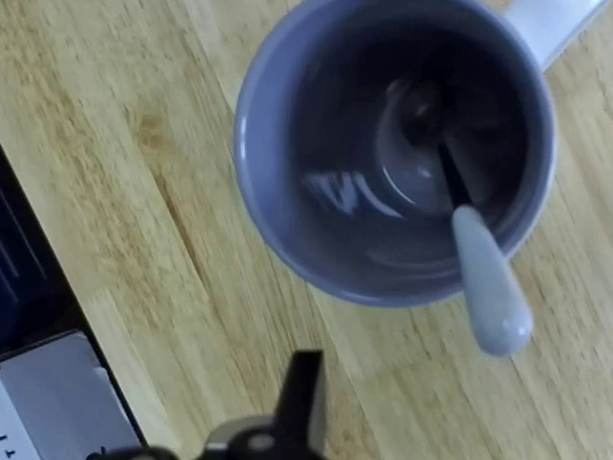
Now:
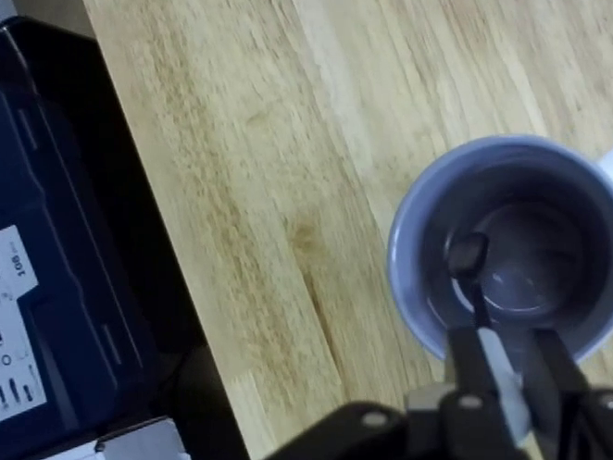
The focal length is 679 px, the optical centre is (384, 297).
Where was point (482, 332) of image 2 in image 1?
moved
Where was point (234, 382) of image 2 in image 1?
[91, 301]
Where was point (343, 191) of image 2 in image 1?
[189, 71]
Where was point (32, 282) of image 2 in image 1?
out of view
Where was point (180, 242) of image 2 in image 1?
[9, 142]
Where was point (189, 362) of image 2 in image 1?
hidden
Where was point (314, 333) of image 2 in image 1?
[173, 243]
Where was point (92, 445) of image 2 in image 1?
out of view
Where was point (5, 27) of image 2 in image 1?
out of view
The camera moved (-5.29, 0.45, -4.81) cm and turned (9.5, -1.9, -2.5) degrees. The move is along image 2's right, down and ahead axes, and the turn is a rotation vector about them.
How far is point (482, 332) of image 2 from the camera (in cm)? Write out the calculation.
Same point in image 1: it moved, so can't triangulate
Estimated depth ≈ 16.4 cm
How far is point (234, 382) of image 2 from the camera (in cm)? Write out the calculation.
Same point in image 1: (91, 301)
Lens distortion: small
With the camera's turn undone = (91, 301) rotated by (-9.5, 1.9, 2.5) degrees = (111, 401)
Parallax in x = 111 - 234 = -123 px
Pixels from centre = 111 - 384 = -273 px
Depth = (focal length · move right - pixels from centre · move ahead) / parallax = (679 · (-5.29) - (-273) · (-4.81)) / (-123) = (-3591.91 - 1313.13) / (-123) = -4905.04 / (-123) = 39.9 cm
